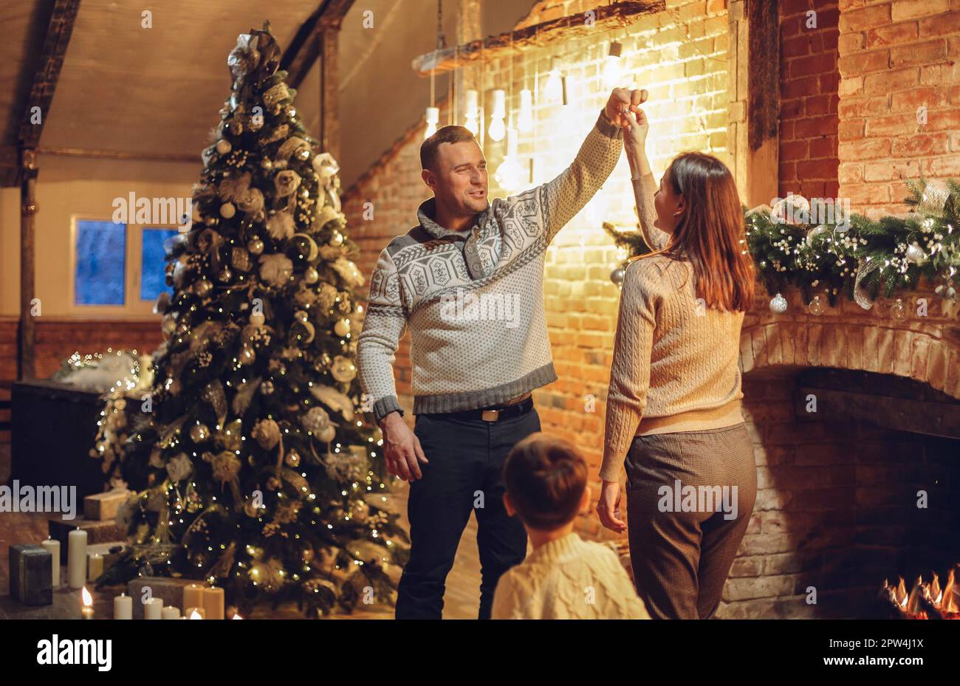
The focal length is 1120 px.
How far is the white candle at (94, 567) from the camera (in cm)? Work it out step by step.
Endpoints: (94, 553), (94, 582)
Physical span ≈ 13.2 cm
Span in pixels = 582 - 553 = 29 px
Depth = focal length * physical span / span in pixels = 1120 * 13.2 / 29 = 509.8 cm
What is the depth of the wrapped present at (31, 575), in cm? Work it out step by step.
Endpoints: (30, 544), (30, 607)
Physical span ≈ 26.7 cm
Span in pixels = 607 - 544 = 63 px
Depth = focal length * physical span / span in pixels = 1120 * 26.7 / 63 = 474.7 cm
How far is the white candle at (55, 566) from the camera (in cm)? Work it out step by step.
Endpoints: (45, 539), (58, 588)
Physical span ≈ 22.0 cm
Span in pixels = sqrt((58 - 45)^2 + (588 - 539)^2) = 51 px
Depth = focal length * physical span / span in pixels = 1120 * 22.0 / 51 = 483.1 cm
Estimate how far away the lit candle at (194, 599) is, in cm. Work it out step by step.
Endpoints: (189, 583), (189, 614)
Physical span ≈ 11.6 cm
Span in pixels = 614 - 583 = 31 px
Depth = focal length * physical span / span in pixels = 1120 * 11.6 / 31 = 419.1 cm
